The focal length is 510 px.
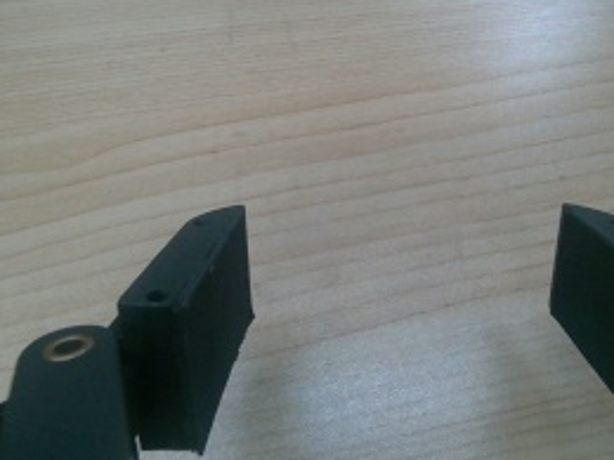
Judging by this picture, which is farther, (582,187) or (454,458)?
(582,187)

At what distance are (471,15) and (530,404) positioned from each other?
0.14 m

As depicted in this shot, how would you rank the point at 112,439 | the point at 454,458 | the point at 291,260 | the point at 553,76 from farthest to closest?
the point at 553,76
the point at 291,260
the point at 454,458
the point at 112,439

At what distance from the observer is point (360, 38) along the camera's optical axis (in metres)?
0.18

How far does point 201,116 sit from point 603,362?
0.13m

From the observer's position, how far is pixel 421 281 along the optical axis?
5.25 inches

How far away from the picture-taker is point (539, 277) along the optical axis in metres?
0.13

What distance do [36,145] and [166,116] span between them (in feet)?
0.13

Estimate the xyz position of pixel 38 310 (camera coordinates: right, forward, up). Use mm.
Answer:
(-68, 137, -20)

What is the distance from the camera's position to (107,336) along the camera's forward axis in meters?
0.07

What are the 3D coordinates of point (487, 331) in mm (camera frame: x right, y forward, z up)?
(45, 125, -25)

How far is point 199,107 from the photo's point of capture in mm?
170

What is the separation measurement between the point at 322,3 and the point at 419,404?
150 mm

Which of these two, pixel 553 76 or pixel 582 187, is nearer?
pixel 582 187

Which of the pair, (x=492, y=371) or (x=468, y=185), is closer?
(x=492, y=371)

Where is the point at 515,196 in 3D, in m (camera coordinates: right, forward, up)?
(0.061, 0.144, 0.010)

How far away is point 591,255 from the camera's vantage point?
0.08 m

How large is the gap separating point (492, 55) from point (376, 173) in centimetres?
6.7

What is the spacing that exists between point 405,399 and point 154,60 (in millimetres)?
141

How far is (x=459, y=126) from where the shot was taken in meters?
0.16

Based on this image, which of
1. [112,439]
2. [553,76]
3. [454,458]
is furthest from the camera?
[553,76]

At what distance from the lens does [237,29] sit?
0.622ft

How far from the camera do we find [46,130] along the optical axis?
0.17 metres
